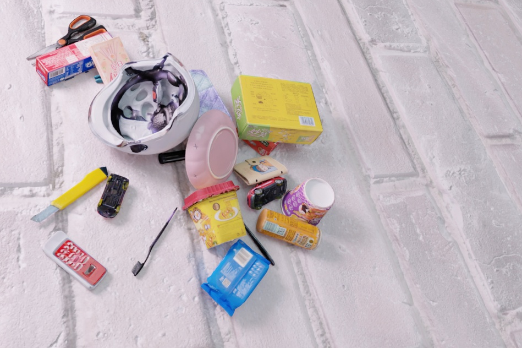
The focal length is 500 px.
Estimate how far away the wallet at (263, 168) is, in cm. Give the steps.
Endpoints: (239, 177), (281, 163)
Actual size ≈ 10.8 cm
Apparent size = √((281 - 239)² + (177 - 163)²) = 44 px
Depth = focal length · actual size / apparent size = 500 · 10.8 / 44 = 122.7 cm
